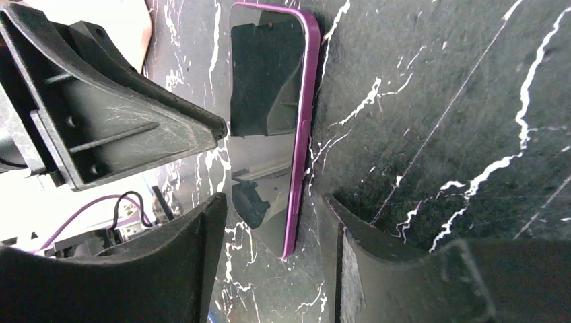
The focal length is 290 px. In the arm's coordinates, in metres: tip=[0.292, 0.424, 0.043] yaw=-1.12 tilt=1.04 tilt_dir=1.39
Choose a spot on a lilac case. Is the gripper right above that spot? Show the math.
Lilac case: pixel (304, 16)
Where the gripper would land: (303, 188)
Error right in the picture ≈ 0.010 m
Error up in the picture ≈ 0.084 m
Picture right, in the arm's axes = (cos(yaw), sin(yaw)) = (cos(-1.12), sin(-1.12)) = (0.436, -0.900)
Picture up, in the arm's axes = (-sin(yaw), cos(yaw)) = (0.900, 0.436)
Move = error right × picture right + error up × picture up = 0.010 × (0.436, -0.900) + 0.084 × (0.900, 0.436) = (0.080, 0.028) m
New position = tip + move = (0.292, 0.424) + (0.080, 0.028) = (0.372, 0.452) m
Distance to move = √(0.080² + 0.028²) = 0.085 m
Lined up (within 0.02 m)? 0.085 ≥ 0.02, so no
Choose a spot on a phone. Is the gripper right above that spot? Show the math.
Phone: pixel (274, 31)
Where the gripper would land: (303, 188)
Error right in the picture ≈ -0.013 m
Error up in the picture ≈ 0.079 m
Picture right, in the arm's axes = (cos(yaw), sin(yaw)) = (cos(-1.12), sin(-1.12)) = (0.436, -0.900)
Picture up, in the arm's axes = (-sin(yaw), cos(yaw)) = (0.900, 0.436)
Move = error right × picture right + error up × picture up = -0.013 × (0.436, -0.900) + 0.079 × (0.900, 0.436) = (0.065, 0.046) m
New position = tip + move = (0.292, 0.424) + (0.065, 0.046) = (0.357, 0.470) m
Distance to move = √(0.065² + 0.046²) = 0.080 m
Lined up (within 0.02 m)? 0.080 ≥ 0.02, so no
